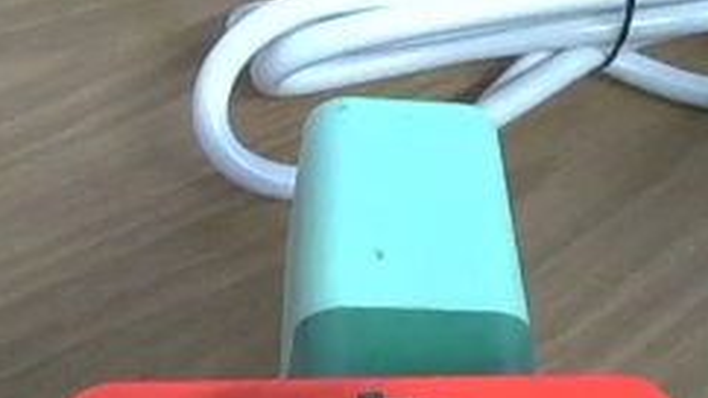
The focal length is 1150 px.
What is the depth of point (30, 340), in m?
0.197
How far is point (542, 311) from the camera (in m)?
0.224
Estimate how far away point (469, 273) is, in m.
0.135
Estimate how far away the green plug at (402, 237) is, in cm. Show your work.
Real size ≈ 2.7 cm
Endpoints: (291, 237), (516, 237)
Apparent size = 516 - 291 = 225 px
Distance from the camera = focal length · real size / apparent size = 1150 · 2.7 / 225 = 13.8 cm
